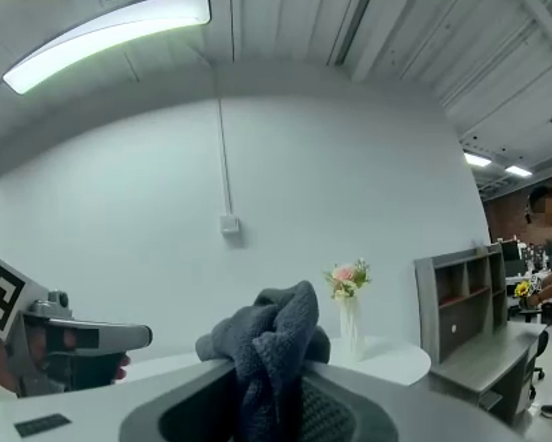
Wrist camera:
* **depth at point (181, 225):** 93.3 centimeters
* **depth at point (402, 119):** 140.2 centimeters
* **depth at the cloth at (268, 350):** 7.9 centimeters
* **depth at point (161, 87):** 119.5 centimeters
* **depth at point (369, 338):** 71.4 centimeters
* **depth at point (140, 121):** 108.9 centimeters
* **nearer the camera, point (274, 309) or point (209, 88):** point (274, 309)
